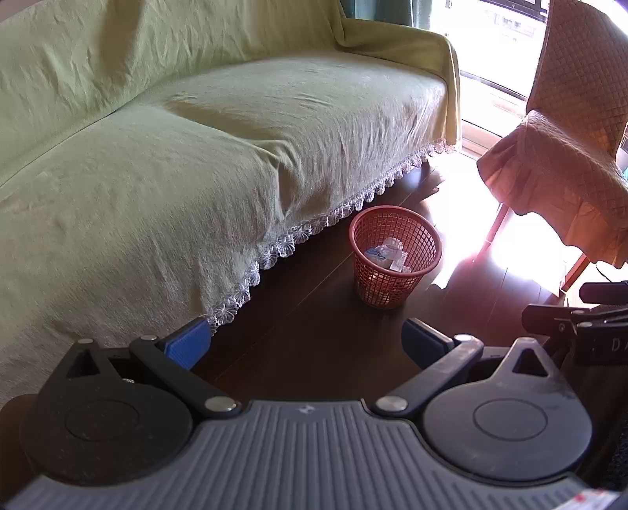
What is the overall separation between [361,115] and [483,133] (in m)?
0.97

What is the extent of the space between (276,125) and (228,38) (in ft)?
1.93

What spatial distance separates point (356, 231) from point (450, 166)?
841 millimetres

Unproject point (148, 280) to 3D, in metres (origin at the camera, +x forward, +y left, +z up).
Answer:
(0.359, 0.233, -0.028)

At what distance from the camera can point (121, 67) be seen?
1.803 feet

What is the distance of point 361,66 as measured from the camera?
0.81m

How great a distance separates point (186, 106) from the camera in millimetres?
589

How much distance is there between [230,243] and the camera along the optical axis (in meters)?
0.47

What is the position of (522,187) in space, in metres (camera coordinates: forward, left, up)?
(0.664, -0.585, 0.207)

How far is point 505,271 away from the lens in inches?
33.43

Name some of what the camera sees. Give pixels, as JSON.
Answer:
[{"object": "orange quilted cover", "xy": [569, 149]}, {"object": "orange mesh wastebasket", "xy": [395, 257]}]

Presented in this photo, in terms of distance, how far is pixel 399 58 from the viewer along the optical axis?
3.072ft

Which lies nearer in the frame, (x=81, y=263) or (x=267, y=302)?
(x=81, y=263)

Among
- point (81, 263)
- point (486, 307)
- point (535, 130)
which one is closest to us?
point (81, 263)

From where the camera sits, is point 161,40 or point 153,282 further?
point 161,40

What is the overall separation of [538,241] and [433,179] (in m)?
0.53

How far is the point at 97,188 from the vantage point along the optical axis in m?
0.37

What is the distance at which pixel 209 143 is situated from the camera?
45.3 centimetres
